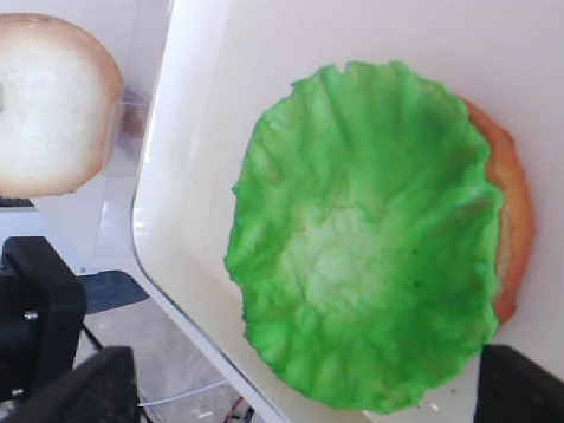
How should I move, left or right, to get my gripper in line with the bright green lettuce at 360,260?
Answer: Right
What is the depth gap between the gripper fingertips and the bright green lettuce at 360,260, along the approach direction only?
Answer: 7.0 cm
